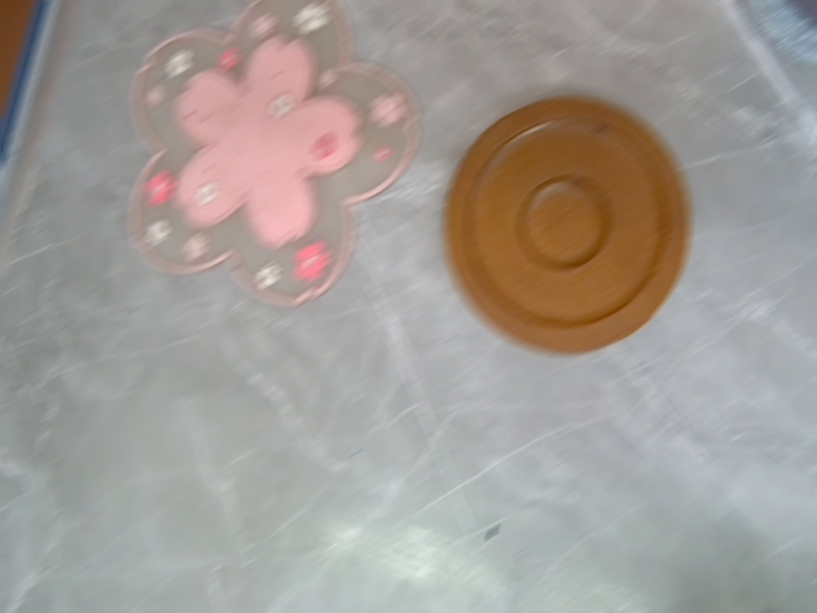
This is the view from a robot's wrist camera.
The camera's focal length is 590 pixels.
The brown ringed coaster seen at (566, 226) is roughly 10.8 centimetres across.
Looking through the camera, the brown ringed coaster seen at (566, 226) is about 27.3 centimetres away.
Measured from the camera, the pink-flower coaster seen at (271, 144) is 30.1 centimetres away.
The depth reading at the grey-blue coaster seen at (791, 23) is 26.8 centimetres.
